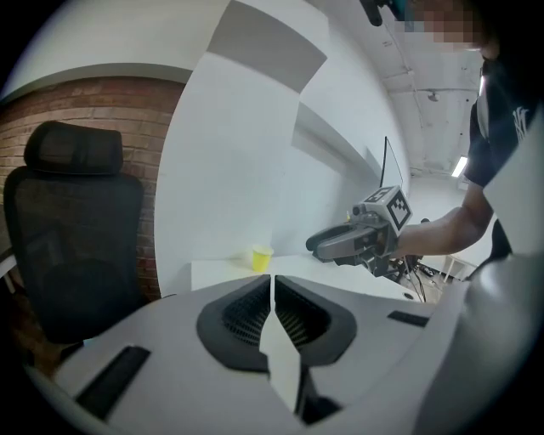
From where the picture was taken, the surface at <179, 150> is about 30.2 cm away.
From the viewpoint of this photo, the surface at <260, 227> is 48.7 cm away.
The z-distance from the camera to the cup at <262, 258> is 40.8 cm.
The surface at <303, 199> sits 80.4 cm from the camera.
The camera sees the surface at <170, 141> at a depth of 28.2 cm.
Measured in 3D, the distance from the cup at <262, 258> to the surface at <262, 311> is 33.0 cm.
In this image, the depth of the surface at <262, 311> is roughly 8.6 cm.
